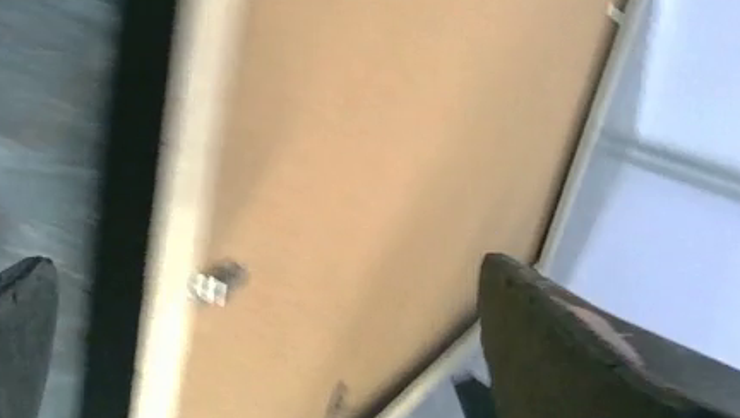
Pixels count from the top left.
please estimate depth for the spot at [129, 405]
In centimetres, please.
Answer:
The spot at [129, 405] sits about 18.7 centimetres away.
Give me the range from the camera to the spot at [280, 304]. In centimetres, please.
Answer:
Around 25.4 centimetres.
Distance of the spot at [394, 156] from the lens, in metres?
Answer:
It's roughly 0.299 metres from the lens.
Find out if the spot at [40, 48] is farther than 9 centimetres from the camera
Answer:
yes
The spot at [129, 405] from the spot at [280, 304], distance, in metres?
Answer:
Looks like 0.076 metres.
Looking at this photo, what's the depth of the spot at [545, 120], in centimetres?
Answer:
It's roughly 49.3 centimetres from the lens.
